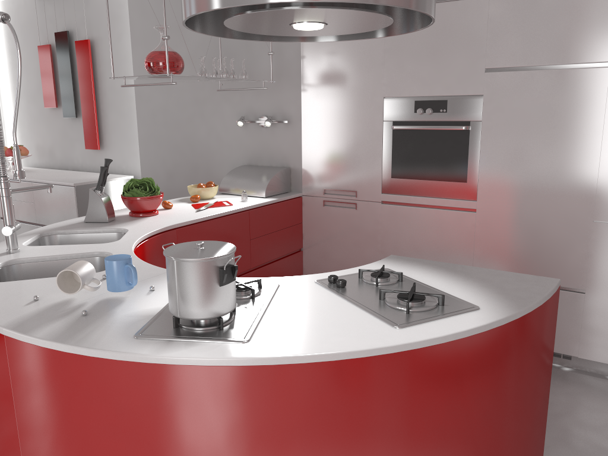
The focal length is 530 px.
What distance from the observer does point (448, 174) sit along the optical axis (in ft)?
10.2

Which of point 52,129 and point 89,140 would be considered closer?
point 89,140

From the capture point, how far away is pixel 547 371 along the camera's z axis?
175 cm

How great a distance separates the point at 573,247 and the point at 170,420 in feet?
7.80

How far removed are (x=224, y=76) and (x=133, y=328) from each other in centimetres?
222

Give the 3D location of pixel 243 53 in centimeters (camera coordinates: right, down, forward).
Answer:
(-43, -124, 373)

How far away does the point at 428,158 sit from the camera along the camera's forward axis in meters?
3.16

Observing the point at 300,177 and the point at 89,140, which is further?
the point at 89,140

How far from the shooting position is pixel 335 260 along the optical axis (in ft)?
12.0

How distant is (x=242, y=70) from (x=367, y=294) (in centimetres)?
225

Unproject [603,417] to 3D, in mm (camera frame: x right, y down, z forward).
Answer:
(1424, 902, 2503)

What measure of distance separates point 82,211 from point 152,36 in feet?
5.07

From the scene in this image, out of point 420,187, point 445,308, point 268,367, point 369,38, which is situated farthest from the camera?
point 420,187

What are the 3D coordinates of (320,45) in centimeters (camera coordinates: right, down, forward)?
(11, -118, 340)

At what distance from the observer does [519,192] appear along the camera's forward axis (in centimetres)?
291

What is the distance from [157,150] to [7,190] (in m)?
2.33

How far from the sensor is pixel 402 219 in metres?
3.32

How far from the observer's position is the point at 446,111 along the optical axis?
3.05 metres

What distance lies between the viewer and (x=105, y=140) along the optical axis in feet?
16.5

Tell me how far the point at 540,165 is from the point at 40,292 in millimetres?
2463

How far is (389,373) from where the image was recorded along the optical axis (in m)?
1.28

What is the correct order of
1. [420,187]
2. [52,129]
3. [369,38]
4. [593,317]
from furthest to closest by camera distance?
[52,129] → [420,187] → [593,317] → [369,38]

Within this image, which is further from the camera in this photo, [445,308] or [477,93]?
[477,93]
